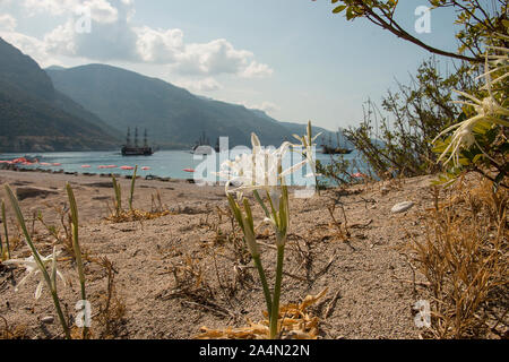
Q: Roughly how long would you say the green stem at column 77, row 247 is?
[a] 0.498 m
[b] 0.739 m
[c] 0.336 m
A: c
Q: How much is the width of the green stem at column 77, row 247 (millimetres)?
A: 15 mm
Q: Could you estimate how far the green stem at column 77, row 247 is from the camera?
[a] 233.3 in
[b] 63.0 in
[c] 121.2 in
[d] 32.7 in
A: d
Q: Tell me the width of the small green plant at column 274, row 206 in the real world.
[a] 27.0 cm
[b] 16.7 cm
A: b
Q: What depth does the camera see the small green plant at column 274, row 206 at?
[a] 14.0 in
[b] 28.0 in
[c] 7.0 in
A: b
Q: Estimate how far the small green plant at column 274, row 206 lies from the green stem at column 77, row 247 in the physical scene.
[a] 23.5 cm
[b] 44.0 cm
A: b
